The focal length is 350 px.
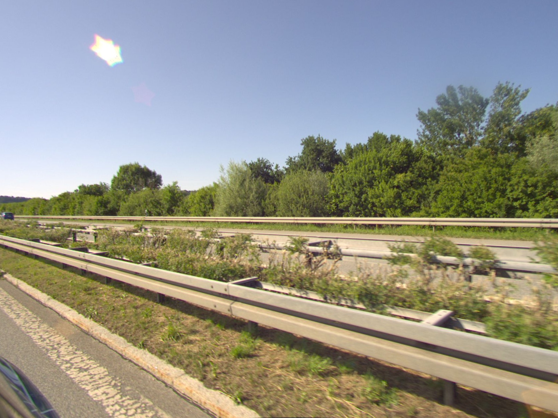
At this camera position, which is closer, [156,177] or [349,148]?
[349,148]

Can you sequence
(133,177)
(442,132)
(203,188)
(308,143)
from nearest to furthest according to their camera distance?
(442,132), (203,188), (308,143), (133,177)

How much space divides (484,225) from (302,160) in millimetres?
31370

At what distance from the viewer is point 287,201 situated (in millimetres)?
24412

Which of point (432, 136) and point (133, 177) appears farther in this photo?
point (133, 177)

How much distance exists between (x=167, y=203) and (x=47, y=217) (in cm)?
4568

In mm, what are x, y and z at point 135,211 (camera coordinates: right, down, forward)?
(-17745, 314, 43976)

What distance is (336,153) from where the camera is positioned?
133 feet

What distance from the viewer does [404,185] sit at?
19467 millimetres

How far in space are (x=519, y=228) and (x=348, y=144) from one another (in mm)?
37583

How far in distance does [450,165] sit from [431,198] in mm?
1932

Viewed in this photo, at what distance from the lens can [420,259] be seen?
3432mm

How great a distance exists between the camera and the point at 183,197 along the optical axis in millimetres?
41397

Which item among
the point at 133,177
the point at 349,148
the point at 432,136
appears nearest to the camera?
the point at 432,136

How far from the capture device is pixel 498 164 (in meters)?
16.9

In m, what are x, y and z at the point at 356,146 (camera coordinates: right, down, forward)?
(11.33, -8.82, 50.03)

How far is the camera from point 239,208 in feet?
89.2

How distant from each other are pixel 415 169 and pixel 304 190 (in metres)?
7.83

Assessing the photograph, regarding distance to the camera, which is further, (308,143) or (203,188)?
(308,143)

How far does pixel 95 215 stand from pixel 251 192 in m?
36.5

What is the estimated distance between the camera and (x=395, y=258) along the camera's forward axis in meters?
3.69

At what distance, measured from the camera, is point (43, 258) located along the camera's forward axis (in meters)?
10.1

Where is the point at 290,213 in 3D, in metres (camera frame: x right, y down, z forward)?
(0.80, 0.26, 24.24)
